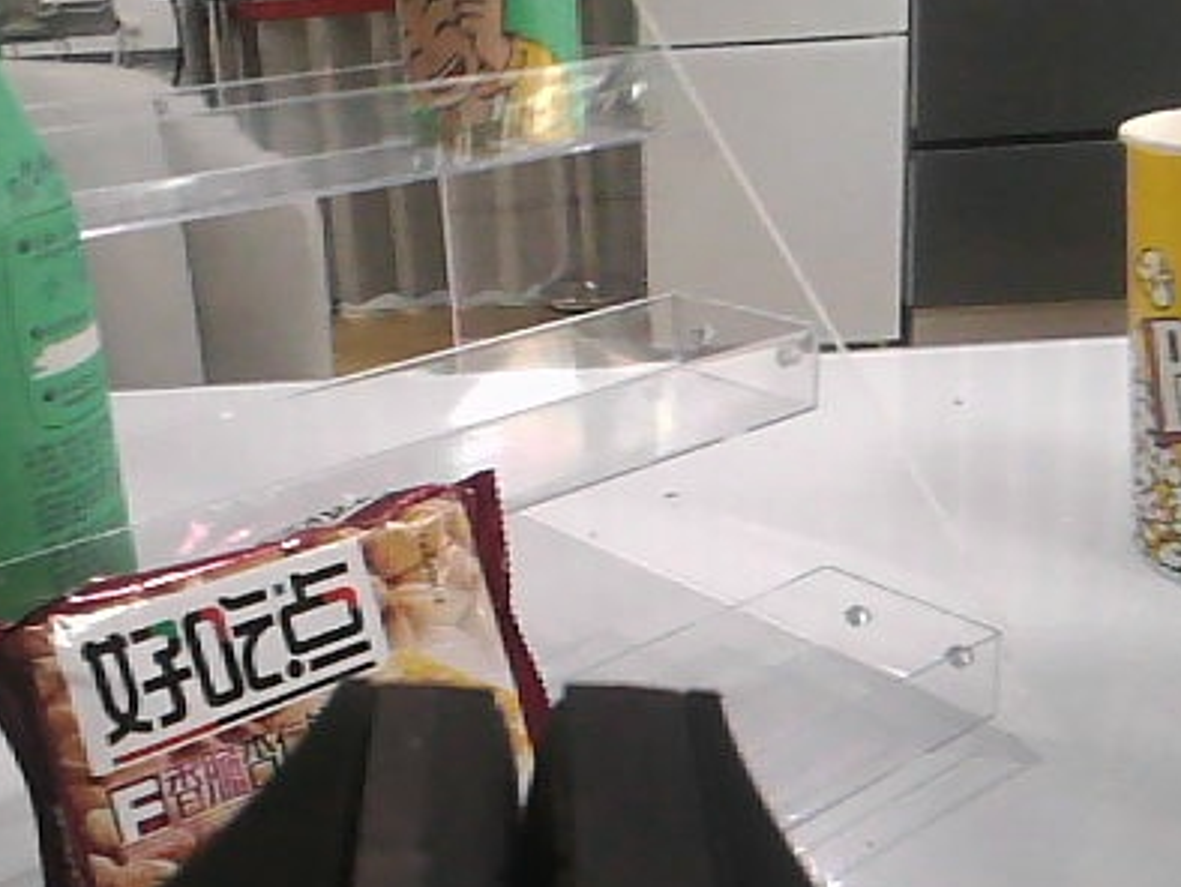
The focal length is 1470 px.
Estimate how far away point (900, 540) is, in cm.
65.3
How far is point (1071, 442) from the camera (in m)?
0.75
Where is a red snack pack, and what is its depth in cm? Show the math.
Pixel: (151, 699)
Opposite edges: (24, 781), (511, 611)
Apparent span = sqrt((511 - 24)^2 + (781 - 611)^2) = 516 px
True span: about 13.0 cm
Depth = focal length * true span / apparent span = 1470 * 13.0 / 516 = 37.0 cm
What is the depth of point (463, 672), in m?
0.39
